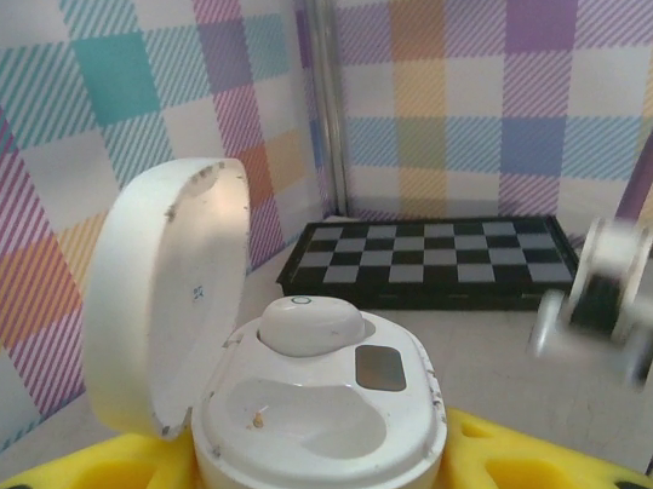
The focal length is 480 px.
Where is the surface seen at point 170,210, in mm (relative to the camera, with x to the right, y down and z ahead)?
(-19, -4, 59)

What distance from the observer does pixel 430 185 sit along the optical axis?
0.831m

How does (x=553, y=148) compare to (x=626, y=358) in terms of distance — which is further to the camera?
(x=553, y=148)

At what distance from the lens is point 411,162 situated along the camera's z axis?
83.4cm

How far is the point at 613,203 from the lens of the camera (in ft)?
2.254

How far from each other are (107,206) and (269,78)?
13.26 inches

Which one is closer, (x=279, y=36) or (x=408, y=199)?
(x=279, y=36)

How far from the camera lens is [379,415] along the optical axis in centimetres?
6.9

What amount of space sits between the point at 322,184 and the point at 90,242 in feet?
1.552

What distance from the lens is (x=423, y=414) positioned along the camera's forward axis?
69 millimetres

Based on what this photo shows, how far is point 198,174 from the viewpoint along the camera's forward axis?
7.0 centimetres

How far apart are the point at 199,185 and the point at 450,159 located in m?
0.767

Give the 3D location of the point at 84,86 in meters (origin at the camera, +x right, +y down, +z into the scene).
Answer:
(-0.255, -0.166, 0.496)

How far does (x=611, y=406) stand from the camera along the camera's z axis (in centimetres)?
40.9

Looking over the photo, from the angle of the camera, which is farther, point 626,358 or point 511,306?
point 511,306

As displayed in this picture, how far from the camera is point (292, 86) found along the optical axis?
79.2 cm

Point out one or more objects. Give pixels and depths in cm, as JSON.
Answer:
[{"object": "chessboard", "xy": [431, 262], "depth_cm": 59.3}, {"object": "charging case", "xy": [318, 431], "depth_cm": 6.6}, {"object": "seated earbud", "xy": [311, 323], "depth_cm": 8.4}]

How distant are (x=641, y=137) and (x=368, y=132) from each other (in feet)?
1.342
